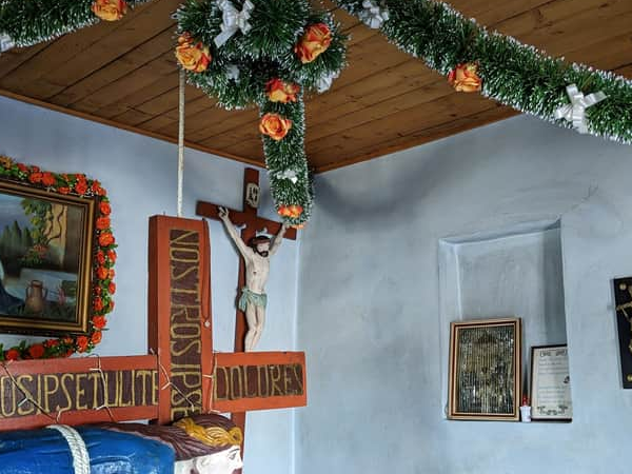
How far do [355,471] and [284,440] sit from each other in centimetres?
42

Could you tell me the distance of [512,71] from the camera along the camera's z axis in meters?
1.48

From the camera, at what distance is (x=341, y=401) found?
3.72 meters

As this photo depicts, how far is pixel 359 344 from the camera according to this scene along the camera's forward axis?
3.72m

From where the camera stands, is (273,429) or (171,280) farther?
(273,429)

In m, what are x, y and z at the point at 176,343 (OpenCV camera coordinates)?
(-0.34, 0.26, 1.88)

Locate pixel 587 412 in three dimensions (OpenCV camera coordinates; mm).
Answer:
(1008, 652, 2814)

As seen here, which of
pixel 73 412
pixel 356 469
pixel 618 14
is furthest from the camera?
pixel 356 469

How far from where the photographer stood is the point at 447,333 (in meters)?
3.39

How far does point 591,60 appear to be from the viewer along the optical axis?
2.79 meters

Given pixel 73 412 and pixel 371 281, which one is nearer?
pixel 73 412

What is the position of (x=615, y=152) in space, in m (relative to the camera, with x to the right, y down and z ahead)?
(1.15, -0.33, 2.90)

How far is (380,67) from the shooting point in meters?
2.87

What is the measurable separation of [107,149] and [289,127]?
6.35 ft

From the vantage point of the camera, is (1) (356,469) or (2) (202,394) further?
(1) (356,469)

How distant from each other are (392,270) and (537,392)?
91 cm

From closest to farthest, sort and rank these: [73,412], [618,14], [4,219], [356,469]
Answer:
[73,412] < [618,14] < [4,219] < [356,469]

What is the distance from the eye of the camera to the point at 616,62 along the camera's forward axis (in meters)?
2.81

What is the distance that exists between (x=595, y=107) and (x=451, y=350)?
203cm

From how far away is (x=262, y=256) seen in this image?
376 centimetres

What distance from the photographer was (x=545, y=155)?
313cm

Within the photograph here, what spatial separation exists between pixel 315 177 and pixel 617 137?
2.68 meters

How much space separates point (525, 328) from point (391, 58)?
50.2 inches
